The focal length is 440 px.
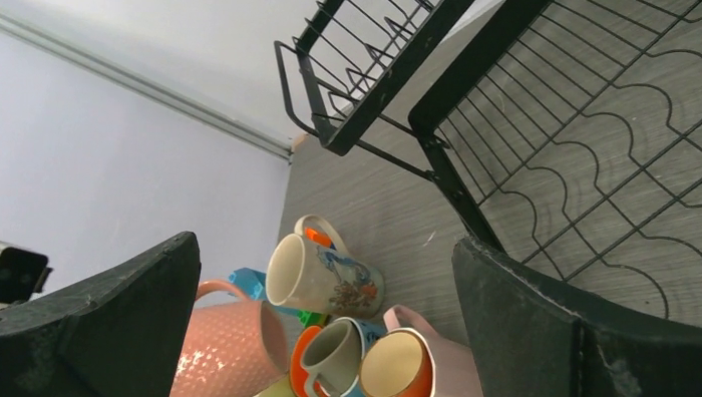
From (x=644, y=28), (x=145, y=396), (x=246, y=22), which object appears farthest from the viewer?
(x=246, y=22)

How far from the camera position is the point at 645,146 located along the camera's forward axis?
0.369 meters

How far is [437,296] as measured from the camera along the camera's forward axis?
20.31 inches

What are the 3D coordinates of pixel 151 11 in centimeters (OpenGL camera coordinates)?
(-34.4, 32.3, -72.7)

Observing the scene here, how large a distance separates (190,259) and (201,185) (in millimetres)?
835

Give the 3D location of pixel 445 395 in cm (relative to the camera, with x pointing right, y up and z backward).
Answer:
(7.4, -15.5, -34.5)

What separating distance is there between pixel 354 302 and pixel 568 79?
35.5 cm

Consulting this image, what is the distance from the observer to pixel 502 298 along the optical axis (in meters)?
0.109

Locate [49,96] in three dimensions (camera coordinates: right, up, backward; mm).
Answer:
(-562, 190, -778)

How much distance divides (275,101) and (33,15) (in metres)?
0.465

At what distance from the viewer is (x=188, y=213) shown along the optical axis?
2.927 feet

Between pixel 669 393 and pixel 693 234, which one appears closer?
pixel 669 393

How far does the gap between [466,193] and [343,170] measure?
1.115 ft

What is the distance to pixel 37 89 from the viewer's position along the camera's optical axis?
767mm

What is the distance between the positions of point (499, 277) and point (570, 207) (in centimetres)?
33.7

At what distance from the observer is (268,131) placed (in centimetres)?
102.9

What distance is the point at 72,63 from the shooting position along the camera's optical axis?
0.818m

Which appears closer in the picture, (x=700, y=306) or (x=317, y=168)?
(x=700, y=306)

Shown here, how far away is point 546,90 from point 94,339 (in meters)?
0.491

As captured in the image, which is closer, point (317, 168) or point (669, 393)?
point (669, 393)

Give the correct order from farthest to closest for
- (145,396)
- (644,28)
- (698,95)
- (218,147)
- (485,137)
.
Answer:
(218,147), (485,137), (644,28), (698,95), (145,396)

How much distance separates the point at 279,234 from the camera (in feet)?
3.022

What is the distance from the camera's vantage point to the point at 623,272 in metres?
0.351
